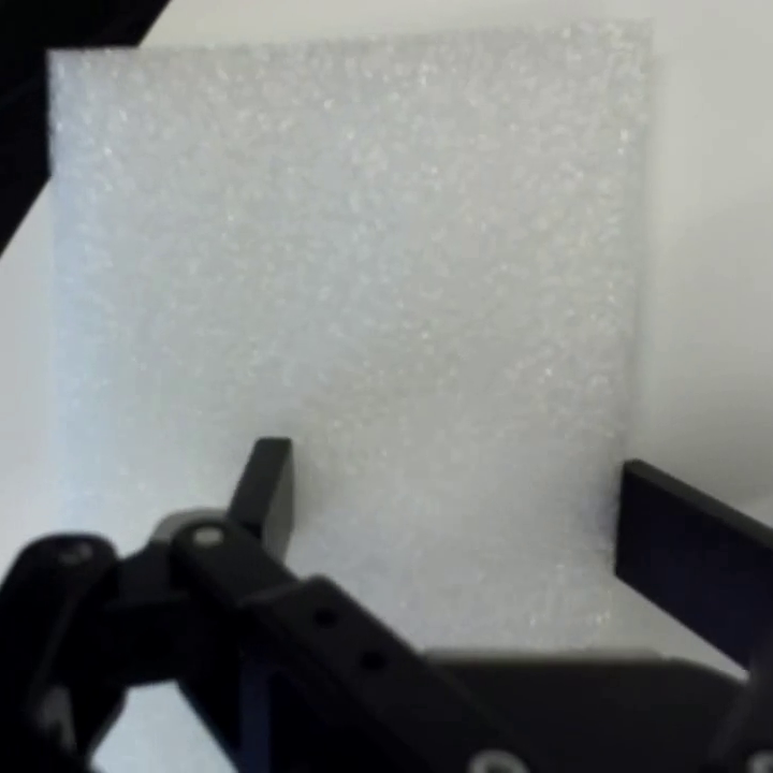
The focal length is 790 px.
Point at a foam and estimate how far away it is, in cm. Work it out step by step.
Pixel: (349, 207)
Edge pixels: (56, 343), (633, 334)
Apparent size = sqrt((633 - 56)^2 + (343 - 334)^2) = 577 px
True size: about 11.8 cm
Distance from the camera = focal length * true size / apparent size = 790 * 11.8 / 577 = 16.2 cm
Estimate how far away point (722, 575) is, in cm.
12.5
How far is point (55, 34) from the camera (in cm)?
96.6
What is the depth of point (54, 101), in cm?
16.1
